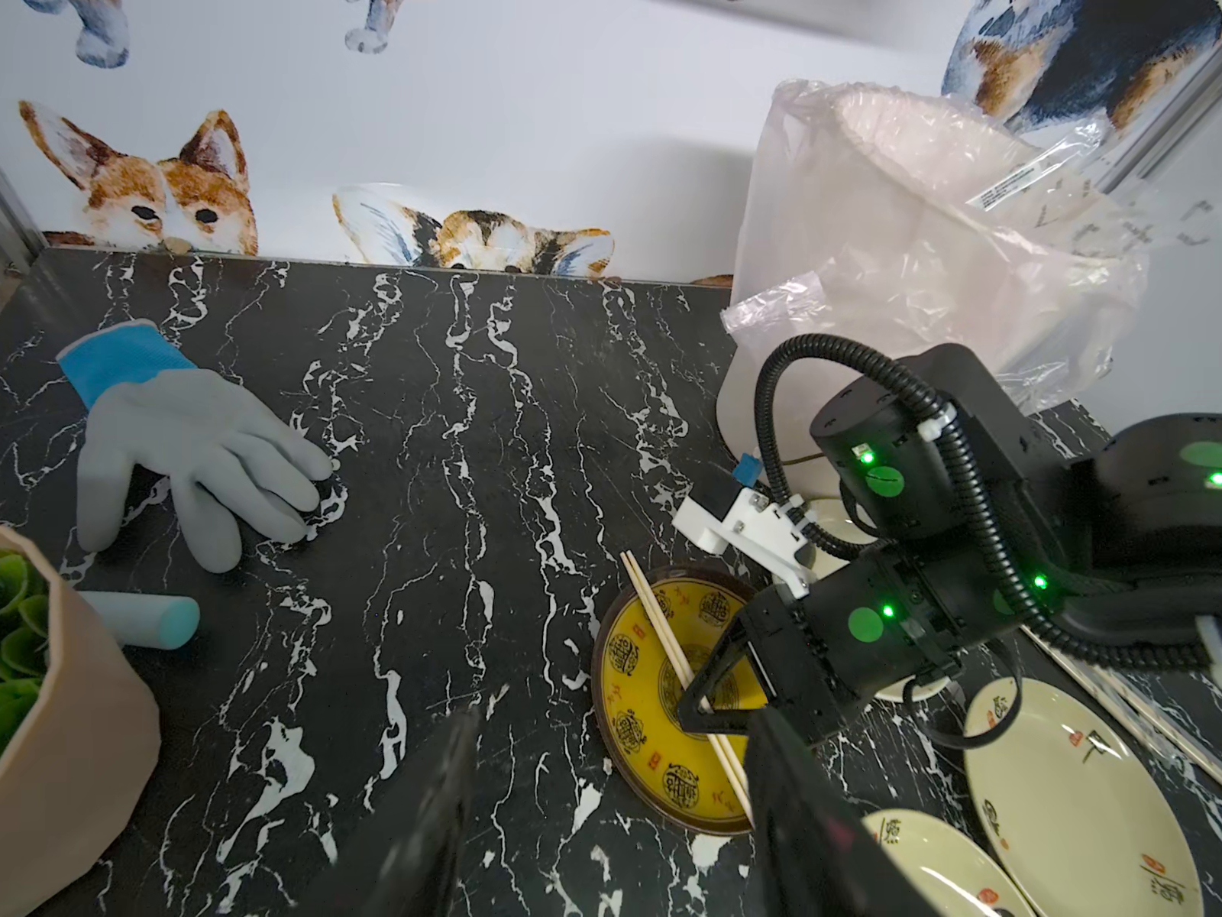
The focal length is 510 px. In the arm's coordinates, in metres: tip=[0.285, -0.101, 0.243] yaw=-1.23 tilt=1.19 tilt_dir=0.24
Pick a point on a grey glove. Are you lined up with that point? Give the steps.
Grey glove: at (176, 422)
Going straight down, the gripper lands at: (513, 857)
Gap right in the image ~ -0.254 m
Gap up in the image ~ 0.215 m
Image right, in the arm's axes = (cos(yaw), sin(yaw)) = (cos(-1.23), sin(-1.23)) = (0.334, -0.942)
Image up, in the arm's axes = (-sin(yaw), cos(yaw)) = (0.942, 0.334)
Move = gap right * image right + gap up * image up = -0.254 * (0.334, -0.942) + 0.215 * (0.942, 0.334) = (0.118, 0.311) m
Target = tip + move = (0.285, -0.101) + (0.118, 0.311) = (0.403, 0.210) m
Distance to move = sqrt(0.118**2 + 0.311**2) = 0.333 m
Lined up (within 0.02 m)? 0.333 >= 0.02, so no
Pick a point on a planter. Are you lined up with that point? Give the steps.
Planter: at (44, 816)
Going straight down, the gripper lands at: (513, 857)
Gap right in the image ~ -0.182 m
Gap up in the image ~ 0.005 m
Image right, in the arm's axes = (cos(yaw), sin(yaw)) = (cos(-1.23), sin(-1.23)) = (0.334, -0.942)
Image up, in the arm's axes = (-sin(yaw), cos(yaw)) = (0.942, 0.334)
Move = gap right * image right + gap up * image up = -0.182 * (0.334, -0.942) + 0.005 * (0.942, 0.334) = (-0.056, 0.173) m
Target = tip + move = (0.285, -0.101) + (-0.056, 0.173) = (0.229, 0.072) m
Distance to move = sqrt((-0.056)**2 + 0.173**2) = 0.182 m
Lined up (within 0.02 m)? 0.182 >= 0.02, so no
